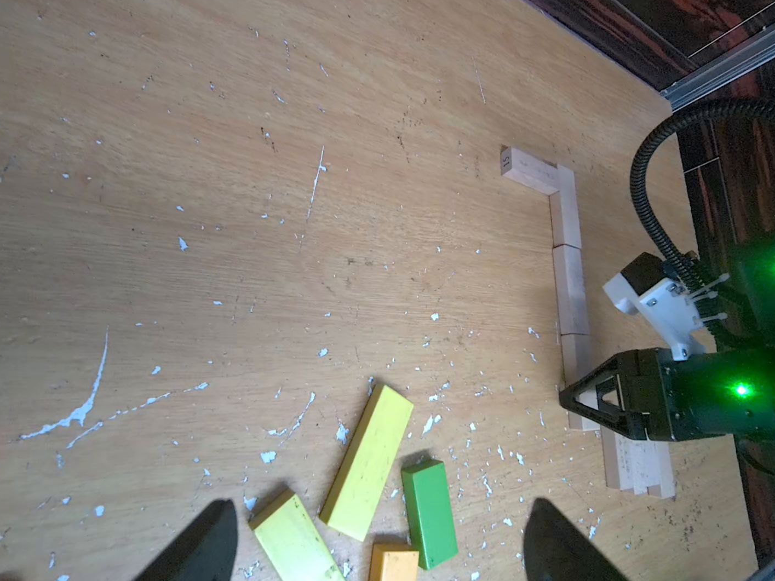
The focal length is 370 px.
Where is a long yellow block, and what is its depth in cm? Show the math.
Position in the image: (350, 505)
Edges: (346, 452), (390, 470)
Apparent size = √((390 − 346)² + (470 − 452)²) = 48 px
Physical size ≈ 3.3 cm
Depth = focal length × physical size ÷ apparent size = 370 × 3.3 ÷ 48 = 25.4 cm
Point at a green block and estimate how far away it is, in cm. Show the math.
Position in the image: (427, 493)
Edges: (408, 517), (451, 511)
Apparent size = √((451 − 408)² + (517 − 511)²) = 43 px
Physical size ≈ 3.2 cm
Depth = focal length × physical size ÷ apparent size = 370 × 3.2 ÷ 43 = 27.5 cm
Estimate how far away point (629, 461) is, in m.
0.39
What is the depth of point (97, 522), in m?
0.18
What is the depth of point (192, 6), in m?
0.25
